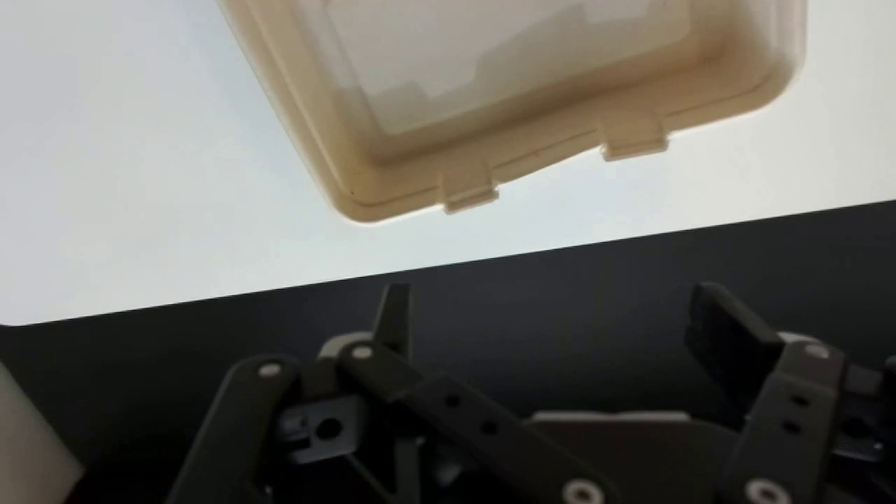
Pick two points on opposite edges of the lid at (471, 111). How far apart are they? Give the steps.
True span ≈ 21.9 cm
Opposite edges: (275, 111), (752, 111)
Span in the image = 752 - 275 = 477 px
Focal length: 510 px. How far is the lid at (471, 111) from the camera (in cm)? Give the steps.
Distance = focal length × true span / span in the image = 510 × 21.9 / 477 = 23.4 cm
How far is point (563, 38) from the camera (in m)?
0.253
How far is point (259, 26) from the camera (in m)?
0.225
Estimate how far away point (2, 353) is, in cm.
54.7
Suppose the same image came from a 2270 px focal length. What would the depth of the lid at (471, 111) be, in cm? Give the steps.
Distance = focal length × true span / span in the image = 2270 × 21.9 / 477 = 104.2 cm
